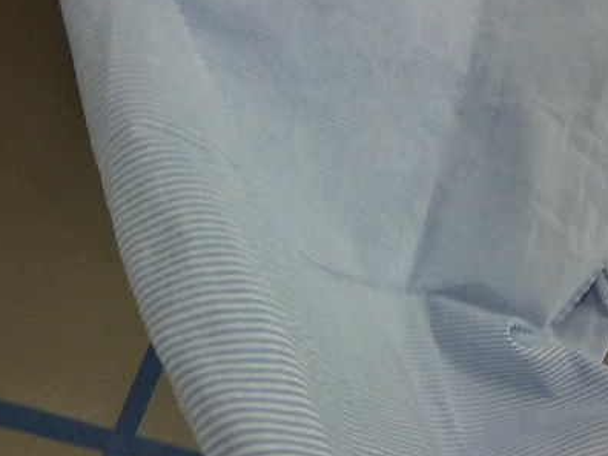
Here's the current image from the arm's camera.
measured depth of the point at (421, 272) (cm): 36
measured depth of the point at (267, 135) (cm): 31
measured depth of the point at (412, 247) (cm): 36
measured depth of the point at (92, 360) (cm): 29
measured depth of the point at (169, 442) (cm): 31
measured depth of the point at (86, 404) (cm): 29
